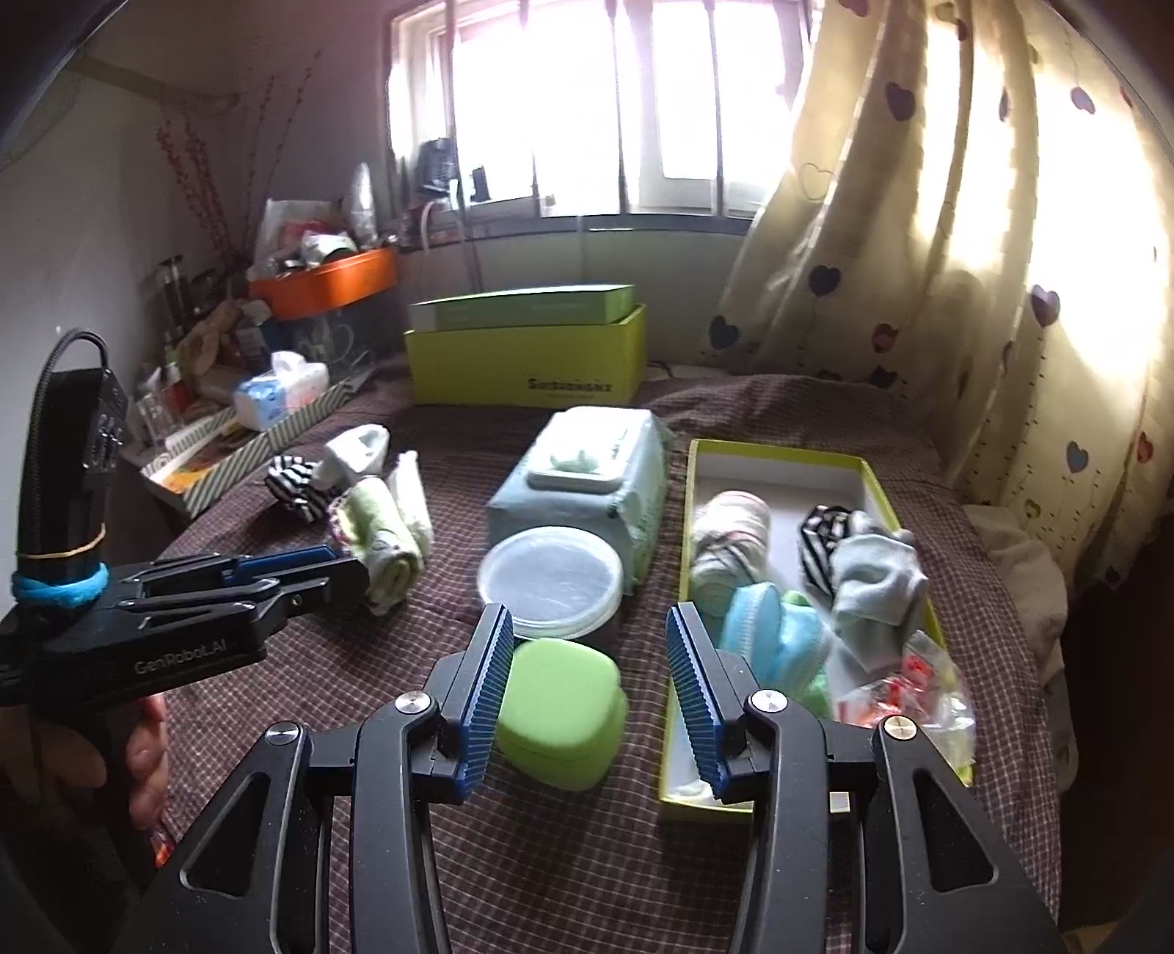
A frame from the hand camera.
11 cm of clearance, enough for the round tub near x=549, y=580? Reply YES or NO.
Answer:
YES
Between the open tray near x=869, y=485 and the round tub near x=549, y=580, what's closest to the camera?
Answer:
round tub
Of the bed near x=557, y=845 and the box near x=524, y=368, which is a longer way from the camera?
Answer:
box
The lidded case near x=560, y=709 or the wipes pack near x=579, y=485: which one is nearer the camera?
Answer:
lidded case
